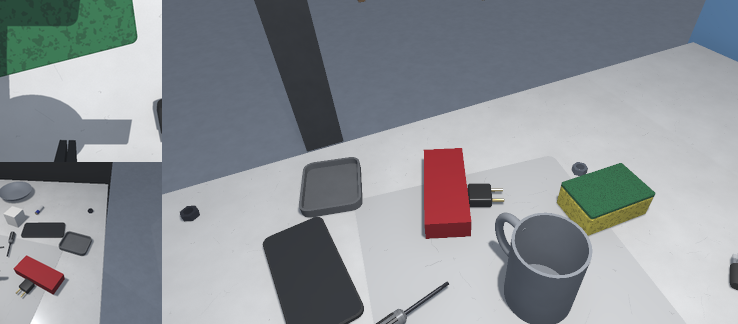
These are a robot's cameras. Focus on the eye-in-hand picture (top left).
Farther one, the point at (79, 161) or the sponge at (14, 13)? The point at (79, 161)
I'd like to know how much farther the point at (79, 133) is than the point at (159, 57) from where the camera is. 3.5 centimeters
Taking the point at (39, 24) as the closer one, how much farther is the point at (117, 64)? 4.3 centimeters
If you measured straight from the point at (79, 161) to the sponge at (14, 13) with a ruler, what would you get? 14.3 centimeters
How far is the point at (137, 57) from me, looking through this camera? 13.9 centimeters
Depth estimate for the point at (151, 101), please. 15.8 centimeters
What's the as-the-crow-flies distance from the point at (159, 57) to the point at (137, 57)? 1.4 centimeters
